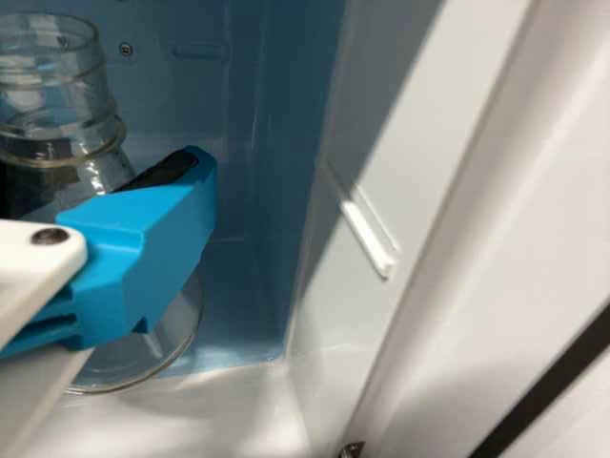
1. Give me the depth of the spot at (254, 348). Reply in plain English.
In this image, the depth of the spot at (254, 348) is roughly 242mm.
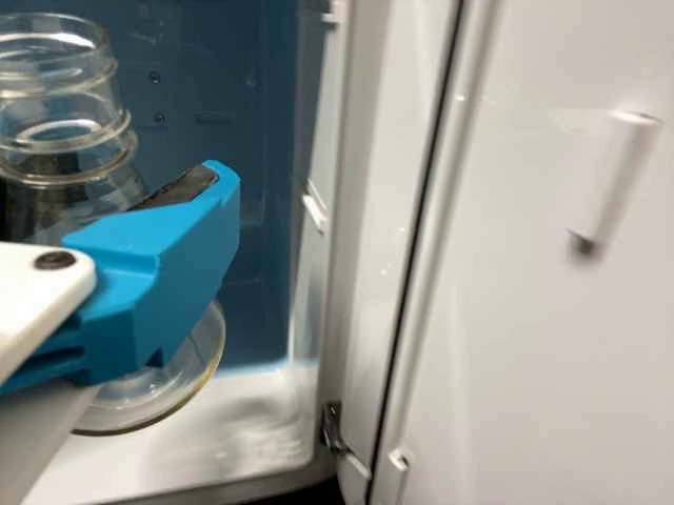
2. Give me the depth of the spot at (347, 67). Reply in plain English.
In this image, the depth of the spot at (347, 67) is roughly 178mm.
